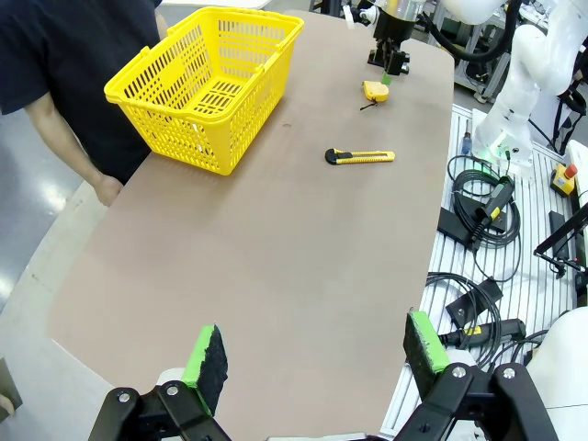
Checking: how far is the basket at (207, 83) from my camera right now?
74.9 cm
Compare the depth of the point at (103, 261) and the point at (517, 240); which is closer to the camera?
the point at (103, 261)
The point at (405, 252) is how far from the camera?
56.1 cm
Which is further off, the point at (180, 237) or the point at (394, 77)?
the point at (394, 77)
Give me the depth of the point at (316, 83).
78.0 cm
what is distance between the point at (180, 237) and the basket at (207, 83)
41.3 cm
depth of the point at (73, 149)
66.1 cm
